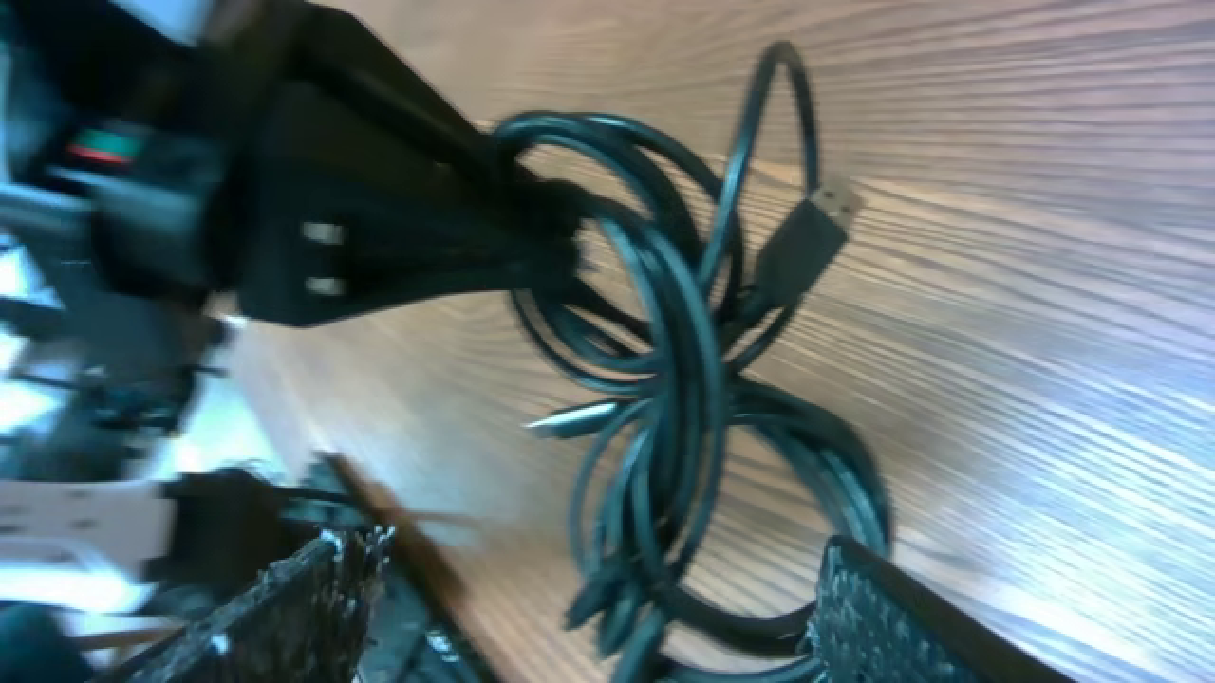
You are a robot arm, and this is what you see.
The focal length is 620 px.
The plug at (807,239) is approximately 1.5 cm in width.
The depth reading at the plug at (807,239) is 15.5 cm.
